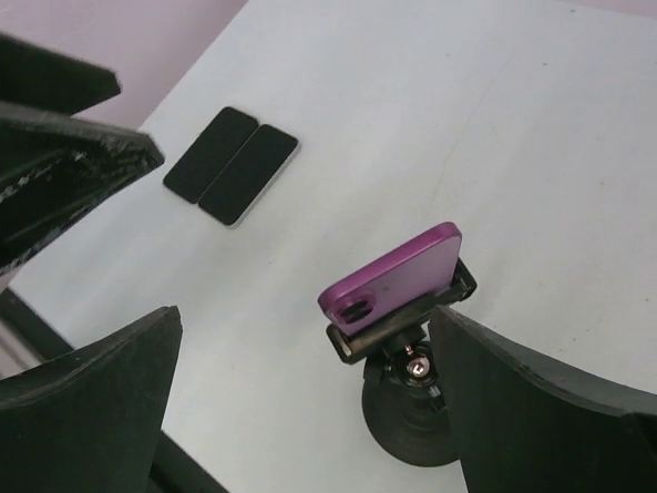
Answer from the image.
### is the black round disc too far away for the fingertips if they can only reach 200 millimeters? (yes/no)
Yes

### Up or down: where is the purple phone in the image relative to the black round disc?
Up

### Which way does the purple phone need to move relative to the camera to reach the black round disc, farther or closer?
Farther

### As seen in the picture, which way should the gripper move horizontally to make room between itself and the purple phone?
Left

